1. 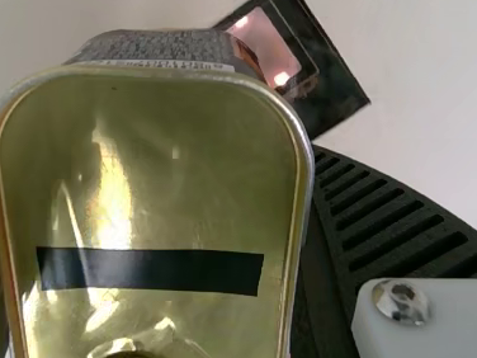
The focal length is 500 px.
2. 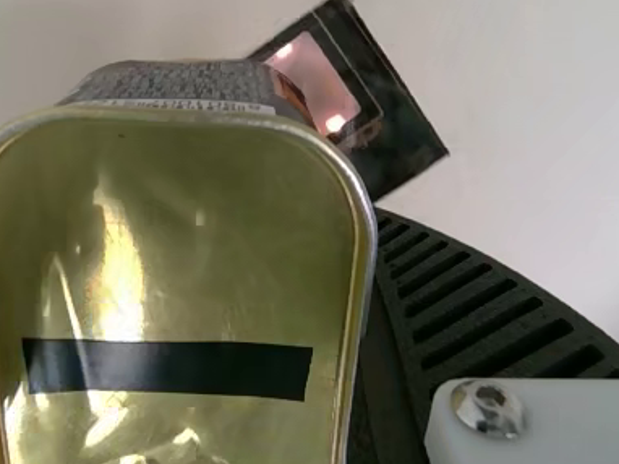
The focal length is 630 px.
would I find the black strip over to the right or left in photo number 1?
left
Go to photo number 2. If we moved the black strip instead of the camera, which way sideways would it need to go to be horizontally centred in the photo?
right
